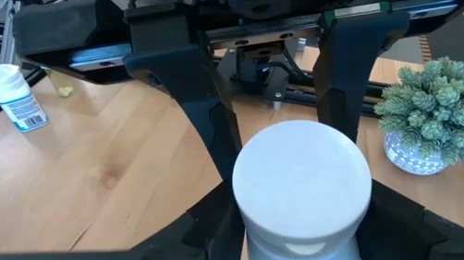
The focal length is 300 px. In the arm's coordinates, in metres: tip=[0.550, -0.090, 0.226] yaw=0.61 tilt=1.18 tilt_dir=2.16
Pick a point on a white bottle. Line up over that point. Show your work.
White bottle: at (1, 76)
Where the gripper would land: (301, 189)
Error right in the picture ≈ -0.344 m
Error up in the picture ≈ 0.253 m
Picture right, in the arm's axes = (cos(yaw), sin(yaw)) = (cos(0.61), sin(0.61)) = (0.820, 0.573)
Picture up, in the arm's axes = (-sin(yaw), cos(yaw)) = (-0.573, 0.820)
Move = error right × picture right + error up × picture up = -0.344 × (0.820, 0.573) + 0.253 × (-0.573, 0.820) = (-0.427, 0.010) m
Goal = tip + move = (0.550, -0.090) + (-0.427, 0.010) = (0.123, -0.080) m
Distance to move = √((-0.427)² + 0.010²) = 0.427 m
Already lined up (within 0.02 m)? 0.427 ≥ 0.02, so no
